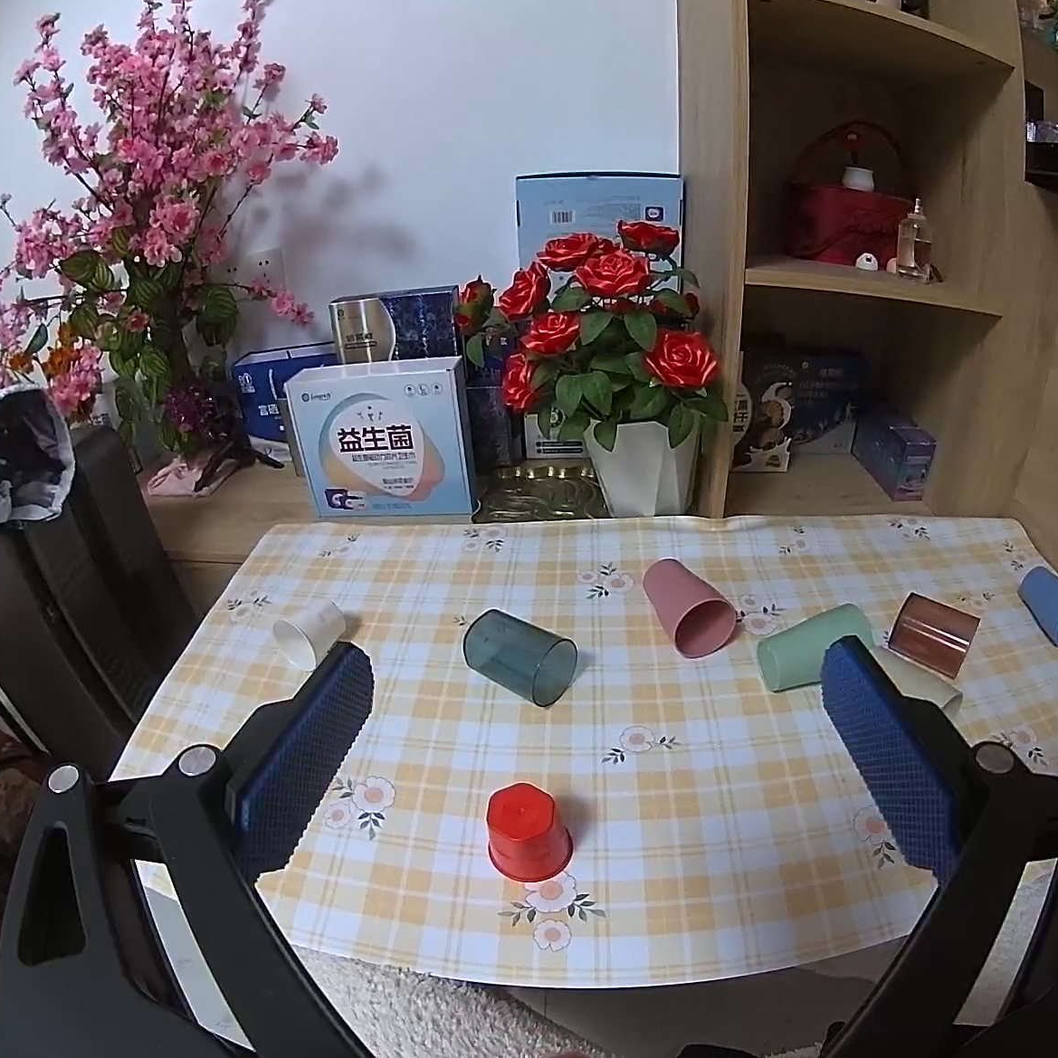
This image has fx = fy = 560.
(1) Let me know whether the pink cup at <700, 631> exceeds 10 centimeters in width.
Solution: no
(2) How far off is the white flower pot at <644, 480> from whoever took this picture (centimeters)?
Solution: around 74.4 centimeters
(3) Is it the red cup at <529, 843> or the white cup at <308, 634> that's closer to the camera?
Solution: the red cup
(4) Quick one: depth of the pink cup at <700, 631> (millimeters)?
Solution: around 578 millimeters
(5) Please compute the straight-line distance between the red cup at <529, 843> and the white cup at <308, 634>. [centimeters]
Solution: around 32.3 centimeters
